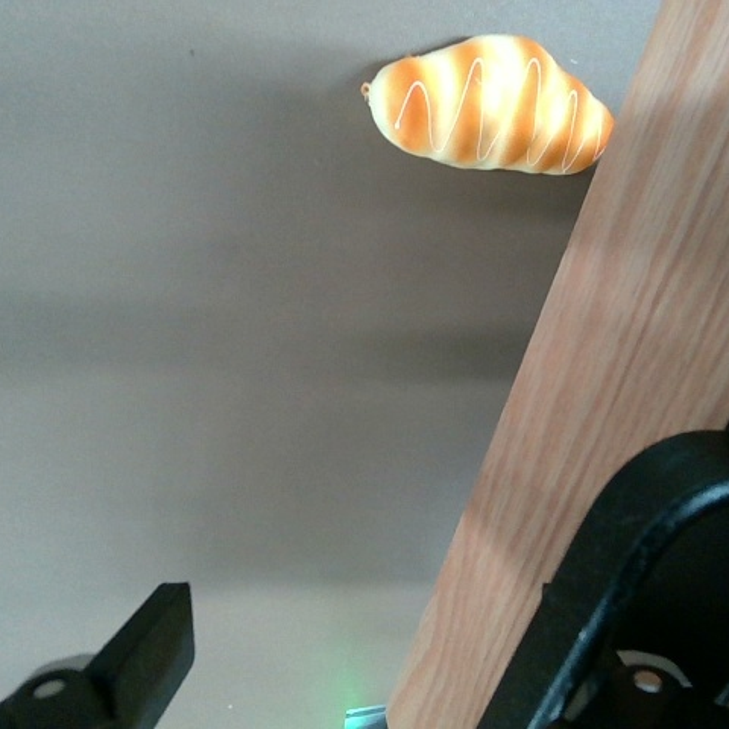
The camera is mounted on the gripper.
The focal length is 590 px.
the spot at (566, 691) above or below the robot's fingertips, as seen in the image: below
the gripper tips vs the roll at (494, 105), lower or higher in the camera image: lower
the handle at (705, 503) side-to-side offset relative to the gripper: right: 0.061 m
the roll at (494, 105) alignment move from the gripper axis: right: 0.055 m and up: 0.157 m
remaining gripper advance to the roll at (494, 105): 0.141 m
